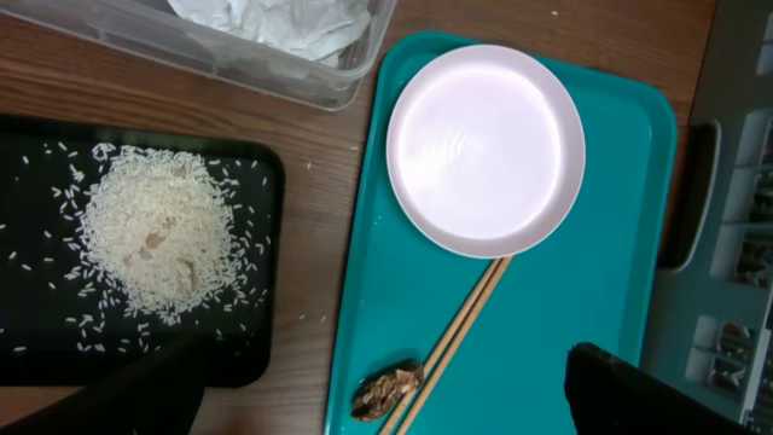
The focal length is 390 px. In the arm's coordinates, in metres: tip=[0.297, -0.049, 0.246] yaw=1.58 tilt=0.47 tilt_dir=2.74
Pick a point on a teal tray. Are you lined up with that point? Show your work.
Teal tray: at (570, 297)
Where the gripper would land: (328, 249)
Error right in the picture ≈ 0.237 m
Error up in the picture ≈ -0.049 m
Picture right, in the arm's axes = (cos(yaw), sin(yaw)) = (cos(1.58), sin(1.58)) = (-0.009, 1.000)
Picture up, in the arm's axes = (-sin(yaw), cos(yaw)) = (-1.000, -0.009)
Move = error right × picture right + error up × picture up = 0.237 × (-0.009, 1.000) + (-0.049) × (-1.000, -0.009) = (0.047, 0.237) m
New position = tip + move = (0.297, -0.049) + (0.047, 0.237) = (0.344, 0.188) m
Length of the move = √(0.047² + 0.237²) = 0.242 m
Lined up (within 0.02 m)? 0.242 ≥ 0.02, so no
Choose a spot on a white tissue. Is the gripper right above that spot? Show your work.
White tissue: at (309, 28)
Where the gripper would land: (328, 249)
Error right in the picture ≈ -0.018 m
Error up in the picture ≈ 0.172 m
Picture right, in the arm's axes = (cos(yaw), sin(yaw)) = (cos(1.58), sin(1.58)) = (-0.009, 1.000)
Picture up, in the arm's axes = (-sin(yaw), cos(yaw)) = (-1.000, -0.009)
Move = error right × picture right + error up × picture up = -0.018 × (-0.009, 1.000) + 0.172 × (-1.000, -0.009) = (-0.172, -0.020) m
New position = tip + move = (0.297, -0.049) + (-0.172, -0.020) = (0.125, -0.069) m
Length of the move = √((-0.172)² + (-0.020)²) = 0.173 m
Lined up (within 0.02 m)? 0.173 ≥ 0.02, so no
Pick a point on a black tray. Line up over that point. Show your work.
Black tray: at (36, 307)
Where the gripper would land: (328, 249)
Error right in the picture ≈ -0.224 m
Error up in the picture ≈ -0.043 m
Picture right, in the arm's axes = (cos(yaw), sin(yaw)) = (cos(1.58), sin(1.58)) = (-0.009, 1.000)
Picture up, in the arm's axes = (-sin(yaw), cos(yaw)) = (-1.000, -0.009)
Move = error right × picture right + error up × picture up = -0.224 × (-0.009, 1.000) + (-0.043) × (-1.000, -0.009) = (0.045, -0.224) m
New position = tip + move = (0.297, -0.049) + (0.045, -0.224) = (0.342, -0.273) m
Length of the move = √(0.045² + (-0.224)²) = 0.228 m
Lined up already (within 0.02 m)? 0.228 ≥ 0.02, so no
